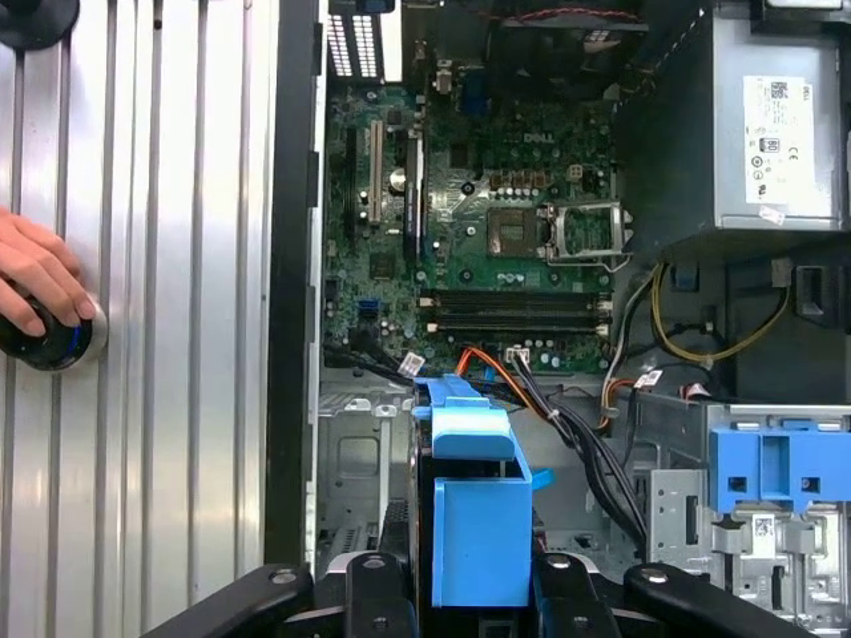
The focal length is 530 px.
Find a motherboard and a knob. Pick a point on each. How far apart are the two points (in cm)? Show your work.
Motherboard: at (474, 226), depth: about 45.1 cm
Knob: at (33, 25), depth: about 45.8 cm
Difference in the image plane: about 42.4 cm
Depth difference = 45.8 - 45.1 = 0.7 cm
Total distance = sqrt(difference in the image plane^2 + depth difference^2) = sqrt(42.4^2 + 0.7^2) = 42.4 cm
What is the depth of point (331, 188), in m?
0.45
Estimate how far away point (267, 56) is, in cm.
47.1
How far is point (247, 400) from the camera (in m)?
0.46
